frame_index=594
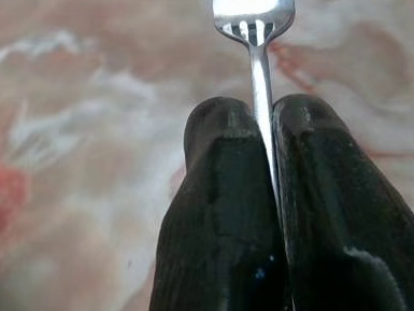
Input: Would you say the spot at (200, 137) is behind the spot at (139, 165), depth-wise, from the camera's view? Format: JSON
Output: {"estimate": false}
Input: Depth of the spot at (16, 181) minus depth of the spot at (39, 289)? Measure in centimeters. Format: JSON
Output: {"estimate_cm": 3.0}
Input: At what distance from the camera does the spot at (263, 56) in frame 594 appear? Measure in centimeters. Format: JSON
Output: {"estimate_cm": 11.8}
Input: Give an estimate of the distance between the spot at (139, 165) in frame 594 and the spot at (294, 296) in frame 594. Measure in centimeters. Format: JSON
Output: {"estimate_cm": 15.1}
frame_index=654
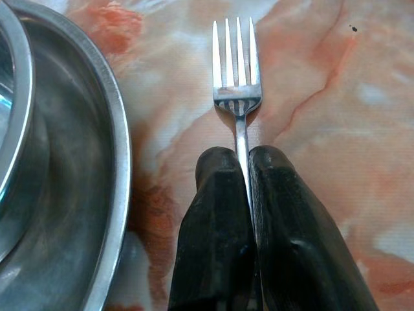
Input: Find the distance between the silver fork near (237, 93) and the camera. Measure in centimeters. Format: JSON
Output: {"estimate_cm": 12.7}
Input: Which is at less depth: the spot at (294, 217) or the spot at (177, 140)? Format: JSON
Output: {"estimate": "spot at (294, 217)"}
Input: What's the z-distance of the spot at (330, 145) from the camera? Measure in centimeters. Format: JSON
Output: {"estimate_cm": 11.5}
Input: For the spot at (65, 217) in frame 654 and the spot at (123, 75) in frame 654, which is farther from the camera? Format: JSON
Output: {"estimate": "spot at (123, 75) in frame 654"}
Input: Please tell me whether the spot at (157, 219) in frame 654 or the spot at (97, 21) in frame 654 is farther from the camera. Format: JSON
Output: {"estimate": "spot at (97, 21) in frame 654"}
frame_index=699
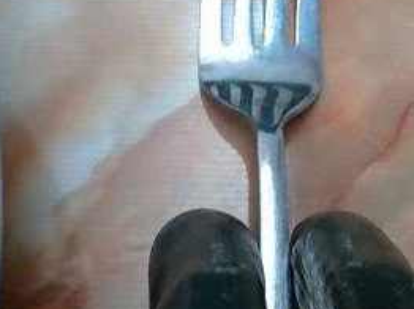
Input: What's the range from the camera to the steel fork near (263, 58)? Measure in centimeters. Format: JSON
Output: {"estimate_cm": 12.7}
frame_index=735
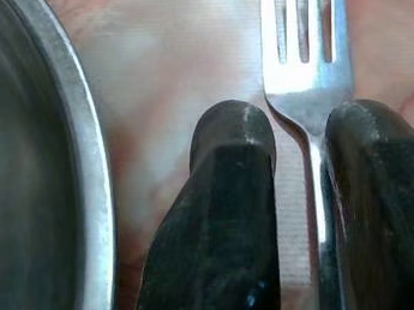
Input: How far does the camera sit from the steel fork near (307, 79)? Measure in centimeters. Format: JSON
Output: {"estimate_cm": 12.6}
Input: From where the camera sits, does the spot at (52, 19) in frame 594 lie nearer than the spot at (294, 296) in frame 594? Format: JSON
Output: {"estimate": false}
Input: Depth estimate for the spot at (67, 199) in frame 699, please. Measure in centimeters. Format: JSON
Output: {"estimate_cm": 10.8}
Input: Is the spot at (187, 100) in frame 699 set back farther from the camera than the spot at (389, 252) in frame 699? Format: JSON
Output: {"estimate": true}
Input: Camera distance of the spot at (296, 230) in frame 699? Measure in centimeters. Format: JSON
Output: {"estimate_cm": 10.2}
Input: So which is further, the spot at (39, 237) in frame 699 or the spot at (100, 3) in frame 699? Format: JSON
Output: {"estimate": "spot at (100, 3) in frame 699"}
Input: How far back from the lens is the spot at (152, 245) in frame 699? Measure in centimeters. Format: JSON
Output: {"estimate_cm": 10.2}
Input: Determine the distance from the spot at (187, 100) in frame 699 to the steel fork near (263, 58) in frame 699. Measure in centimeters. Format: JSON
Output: {"estimate_cm": 2.0}
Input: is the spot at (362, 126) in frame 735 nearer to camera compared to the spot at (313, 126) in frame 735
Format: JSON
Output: {"estimate": true}
